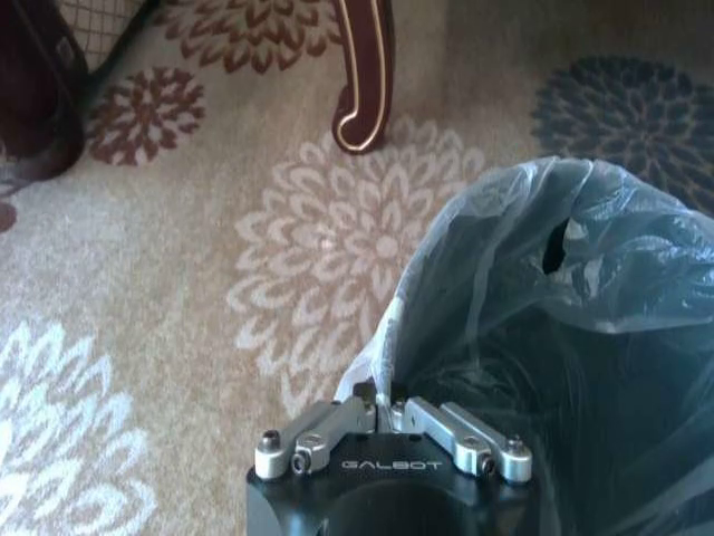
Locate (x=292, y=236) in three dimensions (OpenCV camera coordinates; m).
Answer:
(-0.109, -0.042, 0.593)

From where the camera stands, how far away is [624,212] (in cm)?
22.4

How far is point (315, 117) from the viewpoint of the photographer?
0.719m

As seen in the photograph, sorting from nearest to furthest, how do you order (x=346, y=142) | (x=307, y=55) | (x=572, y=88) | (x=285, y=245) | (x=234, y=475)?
(x=234, y=475) → (x=285, y=245) → (x=346, y=142) → (x=572, y=88) → (x=307, y=55)

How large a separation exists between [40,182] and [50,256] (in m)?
0.151

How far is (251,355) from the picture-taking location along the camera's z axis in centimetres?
50.5

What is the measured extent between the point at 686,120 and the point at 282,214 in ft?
2.464

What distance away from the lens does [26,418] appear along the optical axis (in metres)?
0.475

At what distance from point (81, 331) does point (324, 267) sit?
14.11 inches

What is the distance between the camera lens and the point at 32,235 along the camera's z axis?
60.9cm

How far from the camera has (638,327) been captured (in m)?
0.239

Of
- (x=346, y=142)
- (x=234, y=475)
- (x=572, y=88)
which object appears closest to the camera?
(x=234, y=475)

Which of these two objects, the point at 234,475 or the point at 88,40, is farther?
the point at 88,40

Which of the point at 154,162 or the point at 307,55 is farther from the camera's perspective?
the point at 307,55

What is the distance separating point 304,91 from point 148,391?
514mm

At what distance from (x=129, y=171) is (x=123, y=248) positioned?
5.54 inches

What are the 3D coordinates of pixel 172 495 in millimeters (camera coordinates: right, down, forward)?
(-223, 201, 431)

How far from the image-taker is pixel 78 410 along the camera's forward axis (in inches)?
18.82

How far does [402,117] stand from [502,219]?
1.680 ft

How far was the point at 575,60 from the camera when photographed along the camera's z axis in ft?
2.478

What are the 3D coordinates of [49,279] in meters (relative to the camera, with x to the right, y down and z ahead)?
(-0.486, 0.011, 0.568)

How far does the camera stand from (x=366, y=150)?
66.1cm
